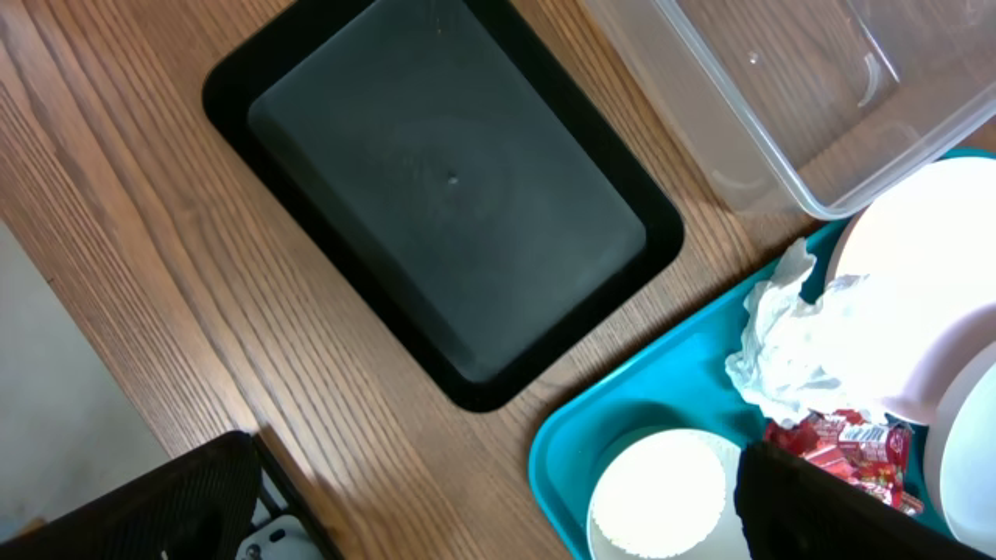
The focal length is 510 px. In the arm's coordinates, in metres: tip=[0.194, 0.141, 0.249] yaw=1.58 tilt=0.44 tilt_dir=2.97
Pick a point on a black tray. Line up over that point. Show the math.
Black tray: at (483, 371)
Going straight down, the gripper lands at: (468, 323)
Error right in the picture: about 0.011 m
Error up in the picture: about -0.033 m
Picture right, in the arm's axes = (cos(yaw), sin(yaw)) = (cos(1.58), sin(1.58)) = (-0.009, 1.000)
Picture up, in the arm's axes = (-sin(yaw), cos(yaw)) = (-1.000, -0.009)
Move = error right * picture right + error up * picture up = 0.011 * (-0.009, 1.000) + (-0.033) * (-1.000, -0.009) = (0.033, 0.011) m
New position = tip + move = (0.194, 0.141) + (0.033, 0.011) = (0.227, 0.152) m
Length of the move = sqrt(0.033^2 + 0.011^2) = 0.035 m
Lined up before moving (within 0.02 m)? 0.035 >= 0.02, so no
